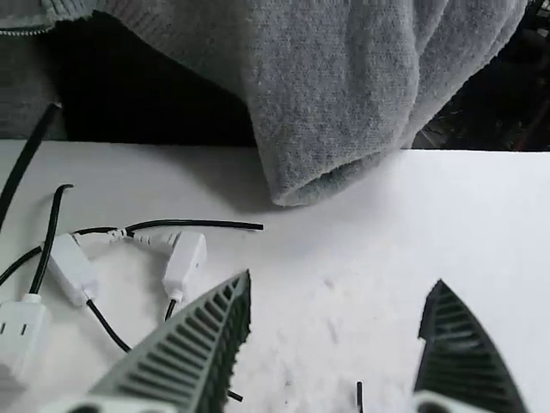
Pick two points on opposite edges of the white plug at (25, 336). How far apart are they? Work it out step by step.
Physical size ≈ 6.5 cm
Endpoints: (25, 295), (25, 387)
Apparent size = 387 - 295 = 92 px
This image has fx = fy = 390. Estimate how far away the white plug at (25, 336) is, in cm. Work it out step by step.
Distance from the camera = focal length × physical size / apparent size = 390 × 6.5 / 92 = 27.6 cm
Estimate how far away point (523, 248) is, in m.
0.388
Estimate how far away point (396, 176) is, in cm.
44.8
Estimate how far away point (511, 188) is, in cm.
45.5
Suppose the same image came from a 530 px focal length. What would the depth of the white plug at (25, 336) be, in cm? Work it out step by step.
Distance from the camera = focal length × physical size / apparent size = 530 × 6.5 / 92 = 37.4 cm
